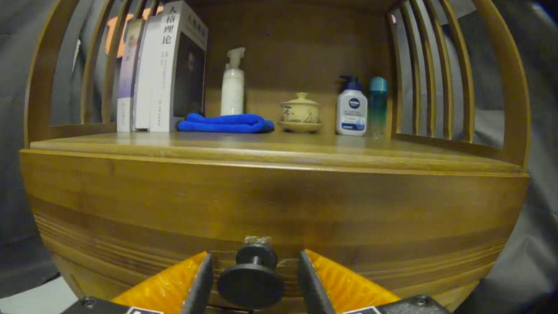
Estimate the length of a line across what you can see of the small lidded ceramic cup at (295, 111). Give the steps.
Real span ~ 6.9 cm
Endpoints: (281, 111), (320, 113)
Span in pixels = sqrt((320 - 281)**2 + (113 - 111)**2) = 39 px
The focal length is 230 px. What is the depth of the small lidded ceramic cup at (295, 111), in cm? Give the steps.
Distance from the camera = focal length * real span / span in pixels = 230 * 6.9 / 39 = 40.7 cm
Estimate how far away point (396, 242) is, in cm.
12.8
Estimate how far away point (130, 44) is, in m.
0.305
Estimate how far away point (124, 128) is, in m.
0.339
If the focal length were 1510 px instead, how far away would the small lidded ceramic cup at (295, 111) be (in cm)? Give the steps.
Distance from the camera = focal length * real span / span in pixels = 1510 * 6.9 / 39 = 267.2 cm
